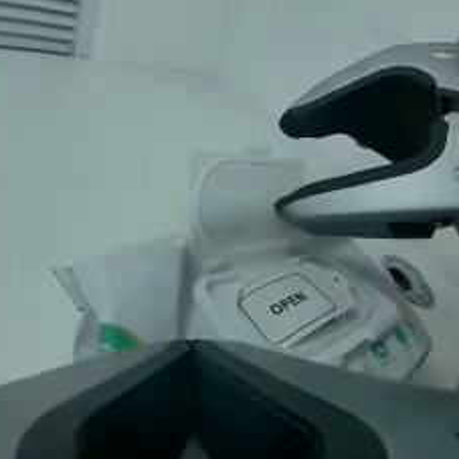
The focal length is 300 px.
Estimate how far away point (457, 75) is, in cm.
13.0
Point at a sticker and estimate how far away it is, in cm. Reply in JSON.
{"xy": [286, 306], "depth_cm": 13.4}
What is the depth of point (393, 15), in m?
0.385
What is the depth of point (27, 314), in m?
0.129
